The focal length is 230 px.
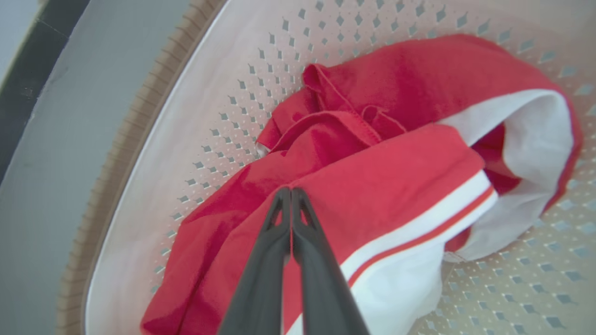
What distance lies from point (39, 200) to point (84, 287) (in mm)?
348

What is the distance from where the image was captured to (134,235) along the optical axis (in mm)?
149

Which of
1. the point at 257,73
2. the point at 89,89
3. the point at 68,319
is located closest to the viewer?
the point at 68,319

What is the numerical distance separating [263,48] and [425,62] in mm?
113

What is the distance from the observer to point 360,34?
0.587ft

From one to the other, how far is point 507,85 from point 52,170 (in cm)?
53.7

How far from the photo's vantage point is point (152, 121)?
0.444 ft

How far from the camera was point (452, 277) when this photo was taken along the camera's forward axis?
171 millimetres

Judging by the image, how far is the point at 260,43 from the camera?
0.174 meters

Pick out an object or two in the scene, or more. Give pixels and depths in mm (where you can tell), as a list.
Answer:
- clothing (372, 187)
- basket (219, 92): 168 mm

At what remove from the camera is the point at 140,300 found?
0.154m

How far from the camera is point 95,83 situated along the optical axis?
0.354 m

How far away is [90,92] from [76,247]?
1.143ft

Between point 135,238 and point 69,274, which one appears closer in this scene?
point 69,274

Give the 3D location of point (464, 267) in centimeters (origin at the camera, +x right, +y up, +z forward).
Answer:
(12.4, -7.5, 16.5)

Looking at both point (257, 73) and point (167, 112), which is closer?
point (167, 112)

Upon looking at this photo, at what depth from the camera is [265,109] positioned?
220mm

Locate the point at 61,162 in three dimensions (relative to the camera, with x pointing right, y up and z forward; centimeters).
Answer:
(-36.5, 0.9, 33.8)
